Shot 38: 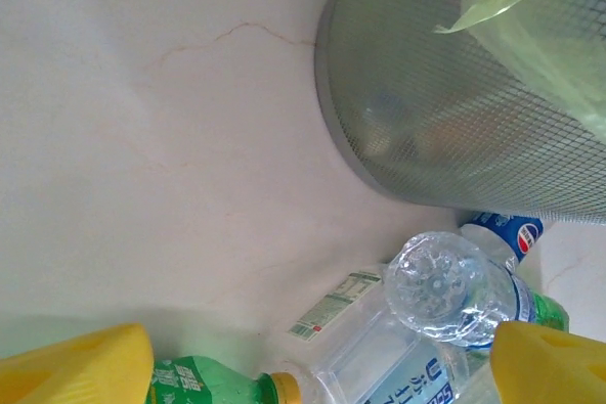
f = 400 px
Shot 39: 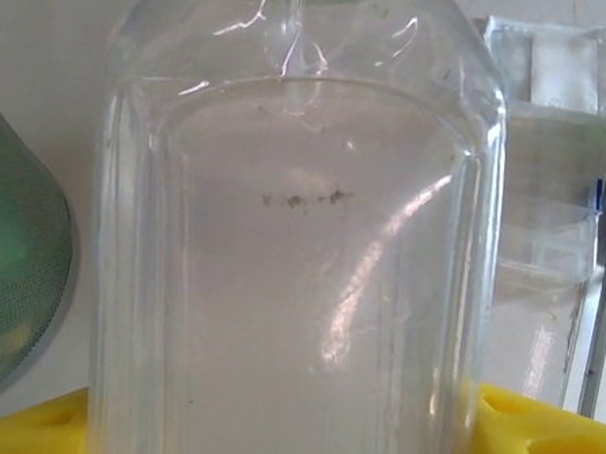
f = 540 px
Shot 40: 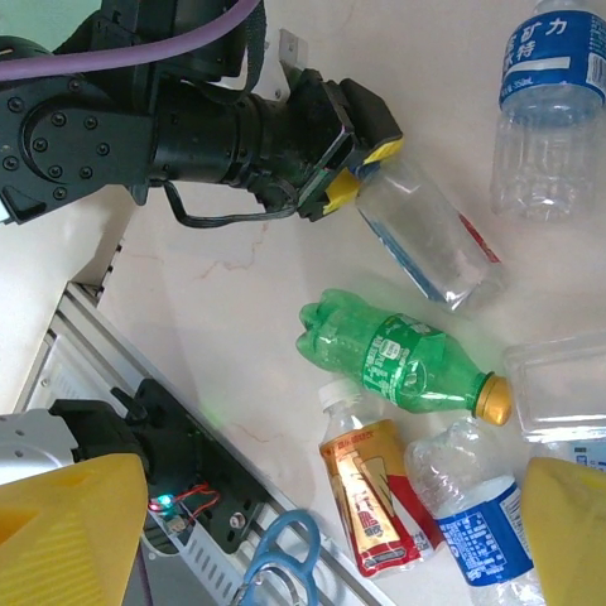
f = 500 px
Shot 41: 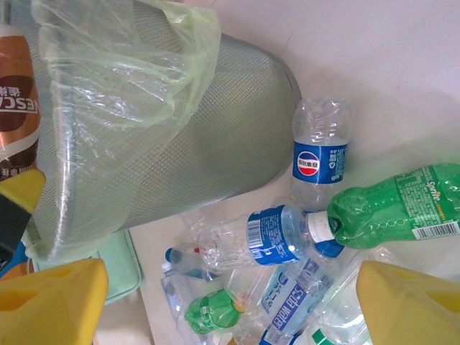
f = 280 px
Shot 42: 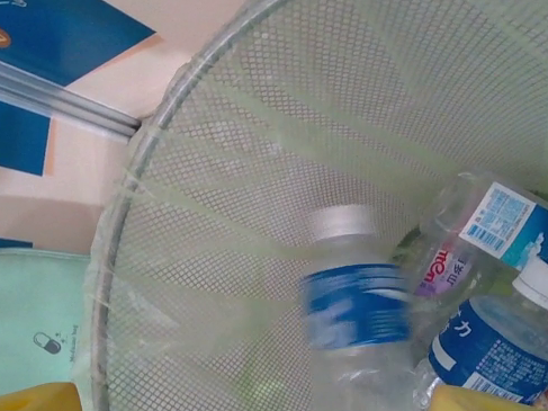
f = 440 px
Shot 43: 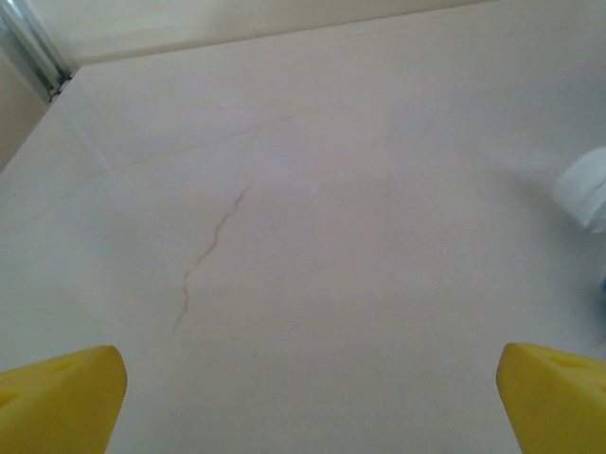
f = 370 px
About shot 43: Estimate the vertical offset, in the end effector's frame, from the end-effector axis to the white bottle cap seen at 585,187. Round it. up 2 cm
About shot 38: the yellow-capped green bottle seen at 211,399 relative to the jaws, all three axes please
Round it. left 5 cm / down 11 cm / forward 7 cm
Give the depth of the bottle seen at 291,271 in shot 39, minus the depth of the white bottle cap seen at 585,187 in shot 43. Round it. -7 cm
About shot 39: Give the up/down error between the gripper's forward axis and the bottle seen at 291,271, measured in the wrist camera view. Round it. up 3 cm
